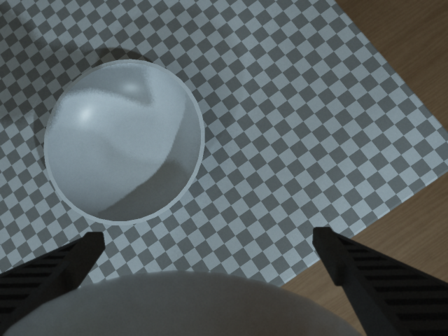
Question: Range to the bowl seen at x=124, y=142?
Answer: Around 25.9 centimetres.

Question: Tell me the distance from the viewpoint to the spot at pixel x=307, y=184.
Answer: Around 24.2 centimetres.

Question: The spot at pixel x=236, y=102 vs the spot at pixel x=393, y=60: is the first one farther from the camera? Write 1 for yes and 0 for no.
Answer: 0

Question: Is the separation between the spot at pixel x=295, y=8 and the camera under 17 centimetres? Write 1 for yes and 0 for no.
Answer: 0

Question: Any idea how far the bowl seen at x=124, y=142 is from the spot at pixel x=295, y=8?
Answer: Around 18.0 centimetres.

